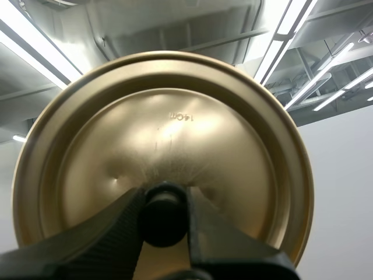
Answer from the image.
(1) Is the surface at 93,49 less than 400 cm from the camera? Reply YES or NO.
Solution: YES
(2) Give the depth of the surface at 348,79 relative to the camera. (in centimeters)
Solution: 404.0
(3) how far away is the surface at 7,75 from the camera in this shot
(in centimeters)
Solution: 199.6
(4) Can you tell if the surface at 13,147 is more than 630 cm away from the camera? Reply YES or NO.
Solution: NO
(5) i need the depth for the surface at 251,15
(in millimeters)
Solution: 1946
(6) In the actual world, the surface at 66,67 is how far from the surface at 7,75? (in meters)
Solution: 0.671
